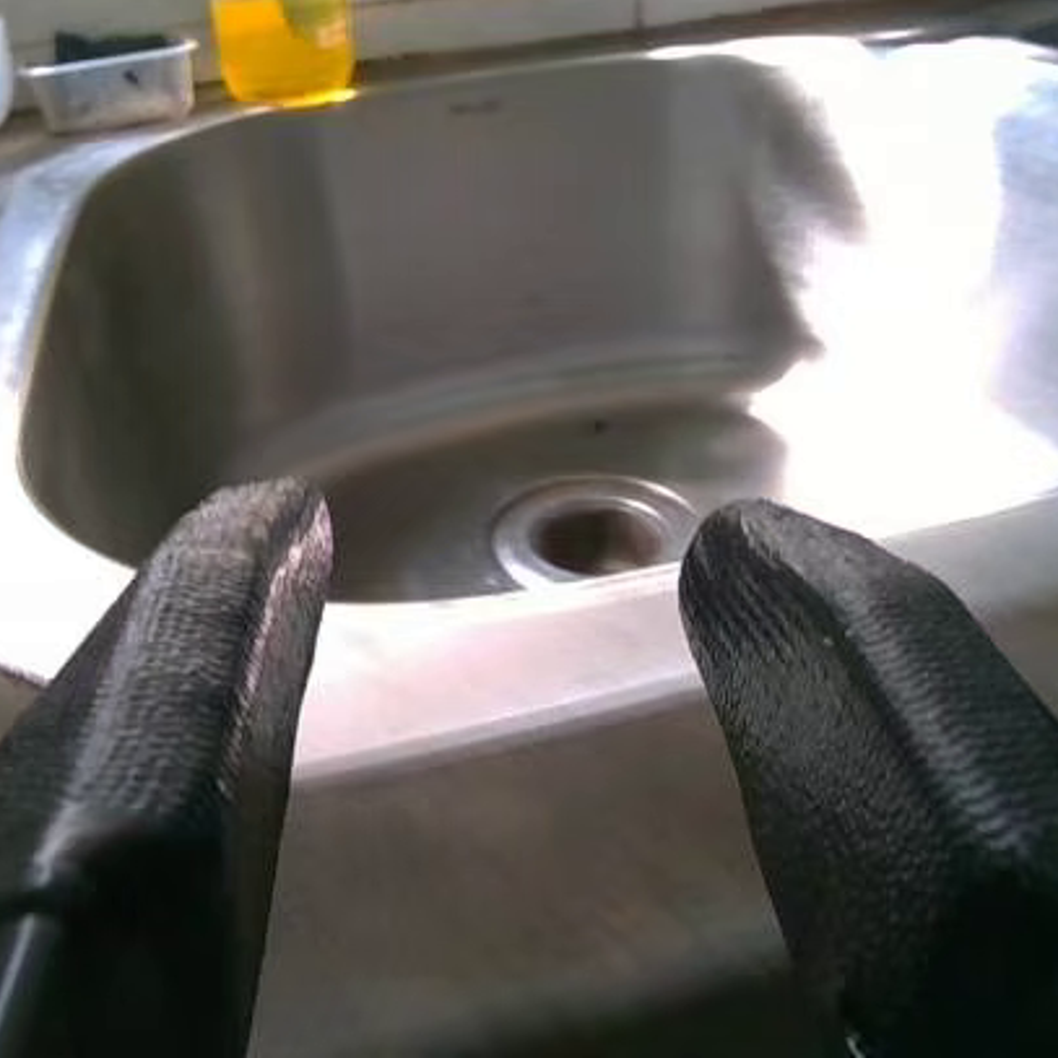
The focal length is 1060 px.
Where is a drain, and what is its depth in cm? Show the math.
Position in the image: (575, 526)
Endpoints: (496, 541), (690, 509)
Size in pixels = √((690 − 496)² + (541 − 509)²) = 197 px
True size ≈ 10.3 cm
Distance = focal length × true size / size in pixels = 1060 × 10.3 / 197 = 55.4 cm
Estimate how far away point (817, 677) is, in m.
0.074
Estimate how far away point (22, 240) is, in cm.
36.0
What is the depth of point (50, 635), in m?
0.160
